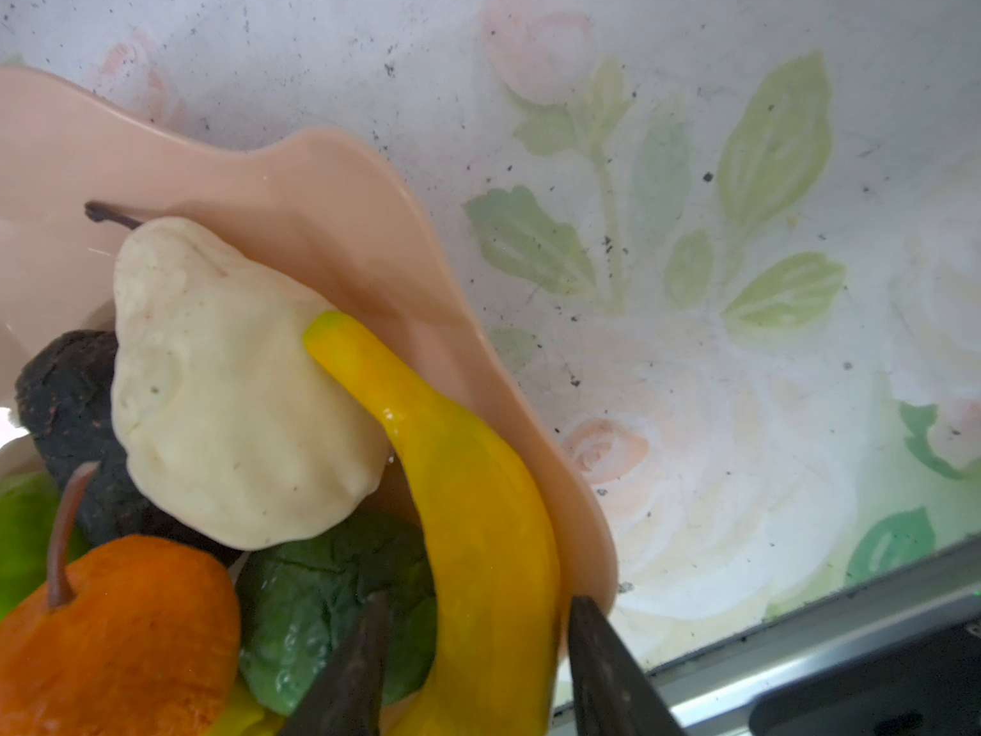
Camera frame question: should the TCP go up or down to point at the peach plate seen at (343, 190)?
up

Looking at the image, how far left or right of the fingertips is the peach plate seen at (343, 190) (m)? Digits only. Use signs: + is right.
-0.030

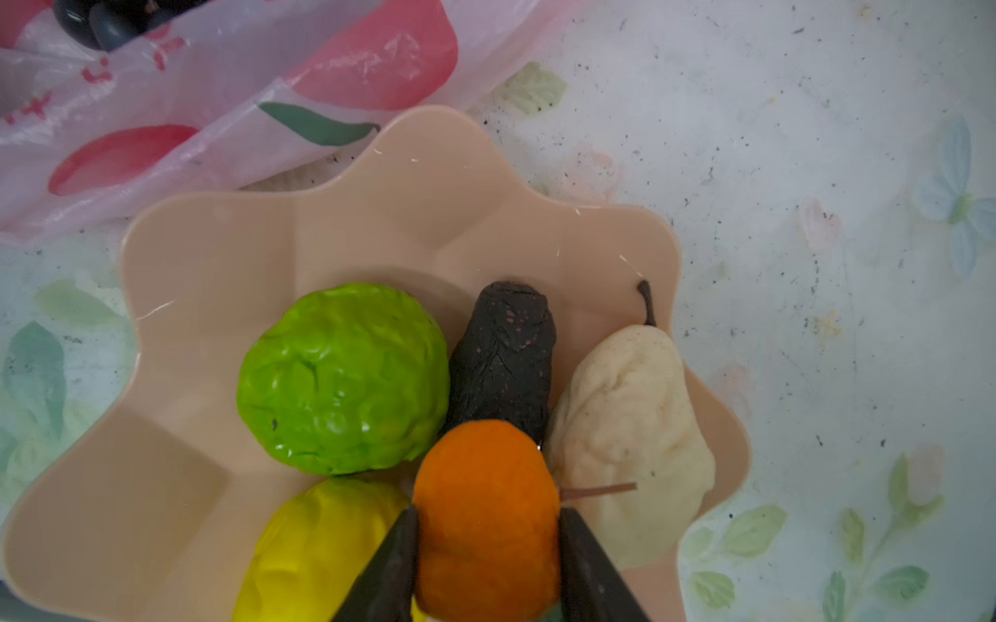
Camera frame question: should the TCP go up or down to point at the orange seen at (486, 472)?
up

